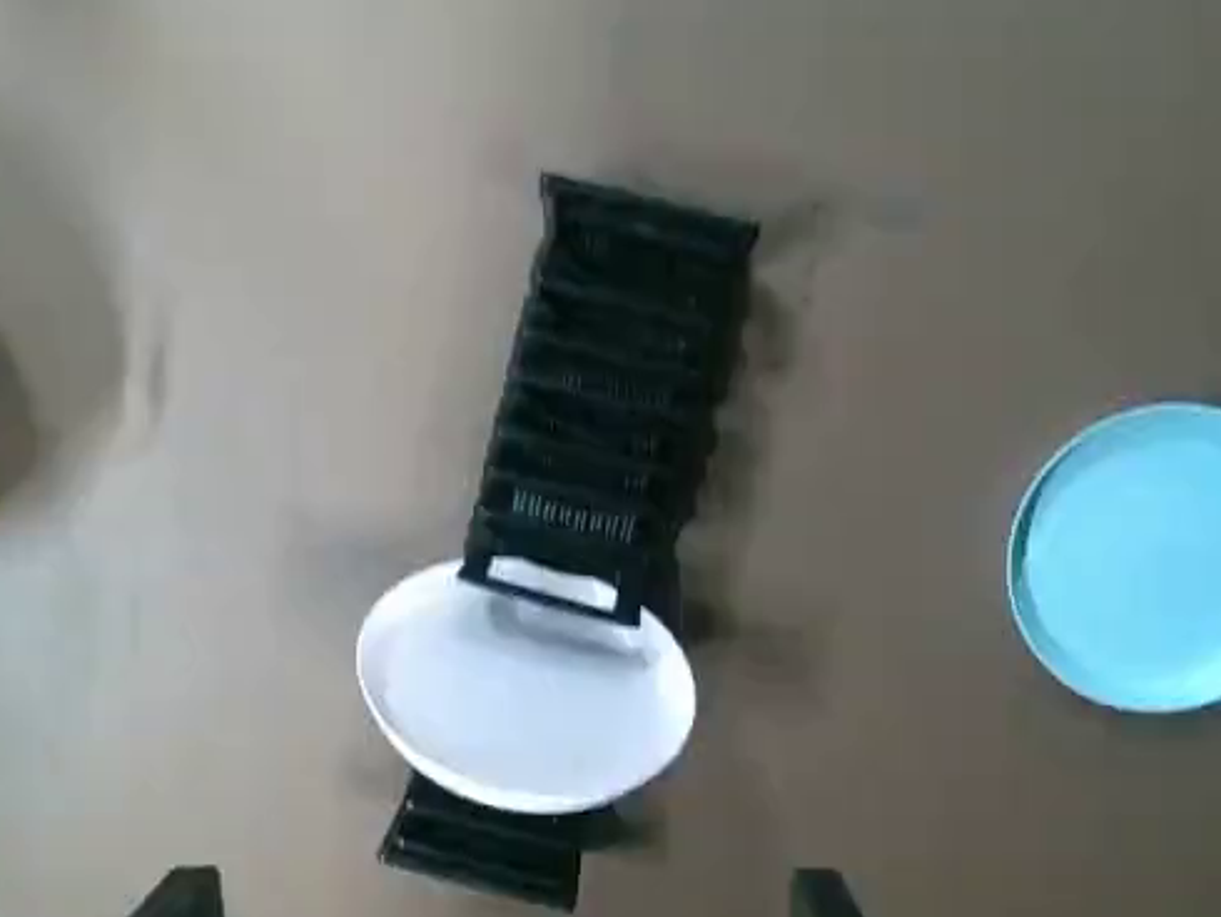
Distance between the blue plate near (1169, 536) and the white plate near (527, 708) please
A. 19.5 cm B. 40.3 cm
B.
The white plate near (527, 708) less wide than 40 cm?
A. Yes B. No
A.
